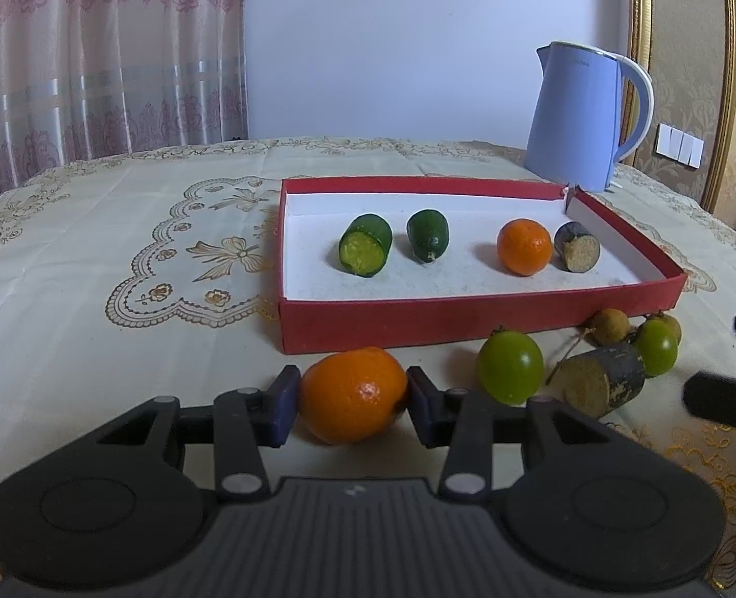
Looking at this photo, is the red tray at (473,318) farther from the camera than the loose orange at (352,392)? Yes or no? yes
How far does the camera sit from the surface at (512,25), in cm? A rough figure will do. about 84 centimetres
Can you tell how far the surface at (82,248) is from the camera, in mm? about 271 millimetres
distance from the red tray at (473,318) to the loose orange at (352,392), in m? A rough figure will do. about 0.10 metres
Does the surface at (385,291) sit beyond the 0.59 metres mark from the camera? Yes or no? no
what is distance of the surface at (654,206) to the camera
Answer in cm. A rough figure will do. about 50 centimetres
